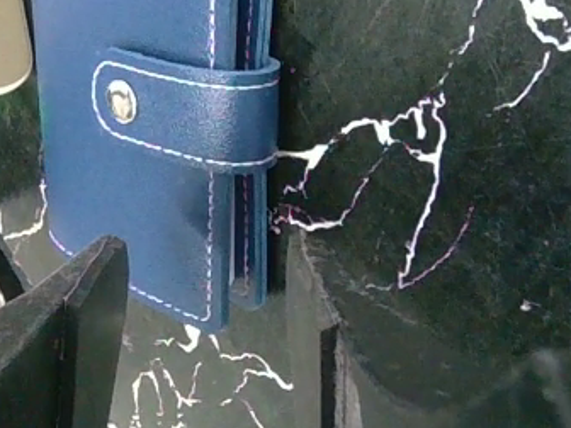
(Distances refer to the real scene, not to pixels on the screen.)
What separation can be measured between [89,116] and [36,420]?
0.107 metres

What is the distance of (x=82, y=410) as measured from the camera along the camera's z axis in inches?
4.08

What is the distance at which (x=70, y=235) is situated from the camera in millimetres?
199

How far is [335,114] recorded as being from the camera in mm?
152

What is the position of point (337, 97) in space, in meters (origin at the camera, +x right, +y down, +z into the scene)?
(0.010, -0.024, 0.150)

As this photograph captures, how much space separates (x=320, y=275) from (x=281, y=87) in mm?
58

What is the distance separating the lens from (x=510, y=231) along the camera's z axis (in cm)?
13.3

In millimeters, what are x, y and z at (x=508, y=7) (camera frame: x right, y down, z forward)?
(36, -34, 121)

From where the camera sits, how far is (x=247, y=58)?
0.491 ft

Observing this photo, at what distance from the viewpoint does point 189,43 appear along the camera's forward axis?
147mm

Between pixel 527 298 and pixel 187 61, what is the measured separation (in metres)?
0.079

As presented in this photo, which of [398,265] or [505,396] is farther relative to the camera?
[398,265]

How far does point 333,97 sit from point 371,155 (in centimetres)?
1.4

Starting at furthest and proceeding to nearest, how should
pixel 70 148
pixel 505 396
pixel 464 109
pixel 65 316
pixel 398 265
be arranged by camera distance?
pixel 70 148
pixel 398 265
pixel 464 109
pixel 65 316
pixel 505 396

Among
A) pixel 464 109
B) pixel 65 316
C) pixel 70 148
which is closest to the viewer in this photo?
pixel 65 316

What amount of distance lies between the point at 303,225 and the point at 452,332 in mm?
40

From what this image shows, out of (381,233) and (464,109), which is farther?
(381,233)

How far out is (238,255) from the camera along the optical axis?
17.0cm

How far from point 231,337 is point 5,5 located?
12.0 cm

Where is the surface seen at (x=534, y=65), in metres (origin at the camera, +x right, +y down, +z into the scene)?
(0.040, -0.024, 0.121)

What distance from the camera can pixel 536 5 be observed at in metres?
0.118

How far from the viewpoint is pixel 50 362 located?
0.088 m

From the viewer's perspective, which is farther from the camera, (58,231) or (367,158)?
(58,231)
